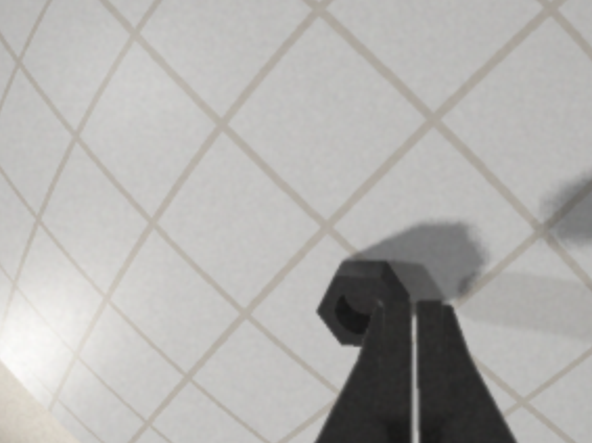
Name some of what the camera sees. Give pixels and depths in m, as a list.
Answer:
- nut (356, 278): 0.108 m

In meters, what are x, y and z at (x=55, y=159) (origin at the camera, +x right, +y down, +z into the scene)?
(-0.079, -0.019, 0.141)

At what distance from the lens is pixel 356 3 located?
9.9 centimetres

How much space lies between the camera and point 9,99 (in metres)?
0.14

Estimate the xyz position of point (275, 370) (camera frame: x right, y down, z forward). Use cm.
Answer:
(-0.8, 4.4, 13.7)

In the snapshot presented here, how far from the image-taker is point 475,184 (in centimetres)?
10.3

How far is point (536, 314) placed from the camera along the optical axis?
0.11 meters

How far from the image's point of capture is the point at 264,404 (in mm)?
143

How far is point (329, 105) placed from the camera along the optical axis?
0.11 meters

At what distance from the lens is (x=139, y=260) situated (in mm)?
141

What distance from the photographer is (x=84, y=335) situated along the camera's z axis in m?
0.16
